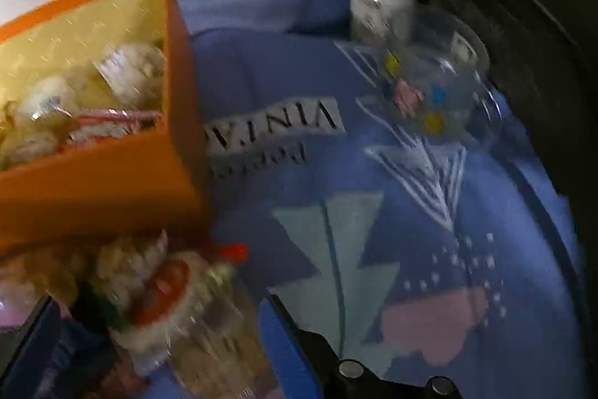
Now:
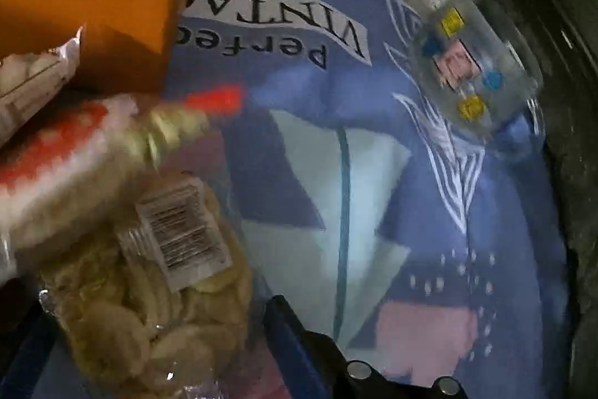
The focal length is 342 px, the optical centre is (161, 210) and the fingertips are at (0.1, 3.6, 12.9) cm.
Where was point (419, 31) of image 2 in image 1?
[379, 69]
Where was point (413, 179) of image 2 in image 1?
[390, 210]
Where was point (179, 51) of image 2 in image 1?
[210, 188]
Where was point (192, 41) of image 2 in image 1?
[216, 176]
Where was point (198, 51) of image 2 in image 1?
[222, 183]
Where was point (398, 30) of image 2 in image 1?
[365, 76]
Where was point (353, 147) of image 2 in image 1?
[332, 216]
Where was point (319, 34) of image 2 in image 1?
[295, 134]
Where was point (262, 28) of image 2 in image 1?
[257, 146]
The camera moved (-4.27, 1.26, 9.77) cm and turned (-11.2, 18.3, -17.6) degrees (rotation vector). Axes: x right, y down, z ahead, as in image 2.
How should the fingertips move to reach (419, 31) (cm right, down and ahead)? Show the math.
Same point in image 1: (379, 69)
Lens distortion: too large to triangulate
Depth: about 17.0 cm
Right of the camera: about 18.9 cm
Down from the camera: about -13.1 cm
From the fingertips = (right, down, depth) - fingertips = (18.9, -13.1, 17.0) - (0.1, 3.6, 12.9) = (18.8, -16.7, 4.1) cm
Would closing now pinch that exact spot? no
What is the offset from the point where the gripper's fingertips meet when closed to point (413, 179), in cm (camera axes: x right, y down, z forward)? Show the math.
Same point in image 1: (390, 210)
Lens distortion: noticeable, but triangulation still works here
Without the rotation = (390, 210) rotated by (11.2, -18.3, 17.6) degrees = (258, 193)
Parallax in x = 258 - 413 = -155 px
Pixels from centre = 258 - 161 = 97 px
Depth = (focal length * move right - pixels from centre * move ahead) / parallax = (342 * (-4.27) - 97 * 9.77) / (-155) = (-1460.34 - 947.69) / (-155) = -2408.03 / (-155) = 15.5 cm
Right of the camera: about 14.3 cm
Down from the camera: about -1.8 cm
From the fingertips = (right, down, depth) - fingertips = (14.3, -1.8, 15.5) - (0.1, 3.6, 12.9) = (14.2, -5.4, 2.6) cm
Would closing now pinch that exact spot? no
